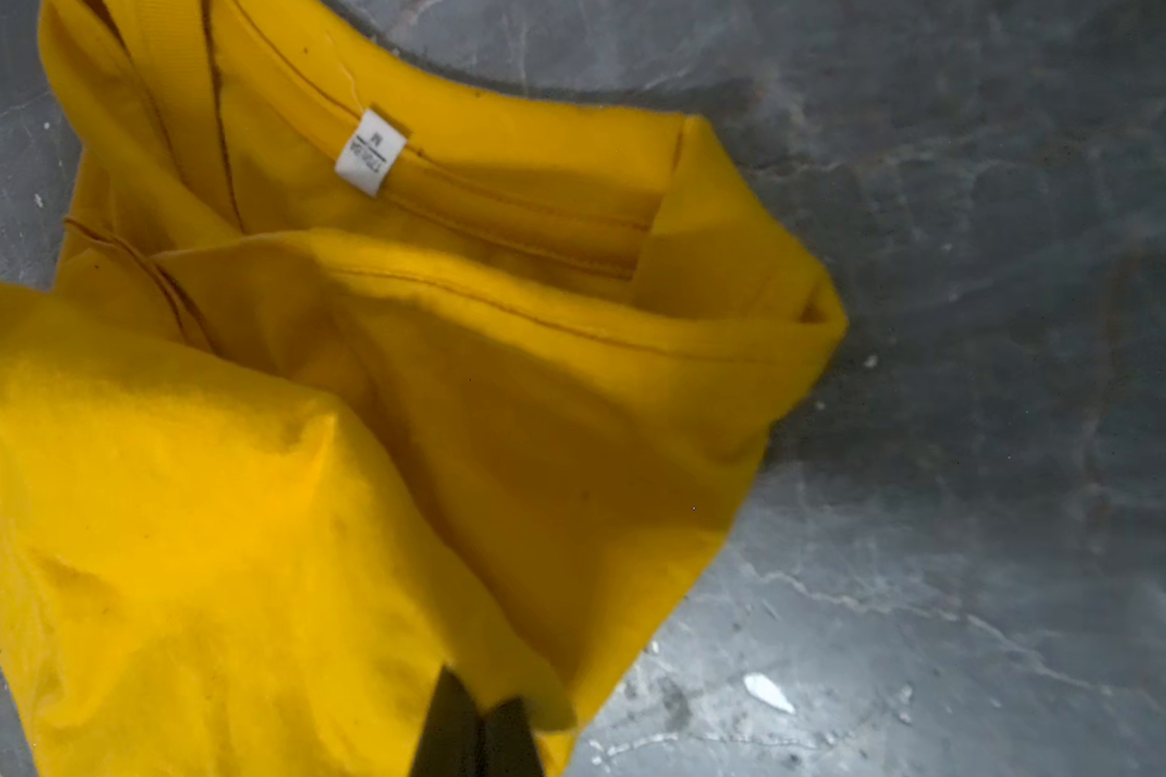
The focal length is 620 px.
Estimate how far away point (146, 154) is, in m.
0.165
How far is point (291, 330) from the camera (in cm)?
14.7
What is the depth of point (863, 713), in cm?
11.1
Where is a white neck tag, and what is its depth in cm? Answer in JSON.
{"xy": [374, 145], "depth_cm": 13.9}
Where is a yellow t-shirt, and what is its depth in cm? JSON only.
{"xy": [497, 423], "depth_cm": 12.5}
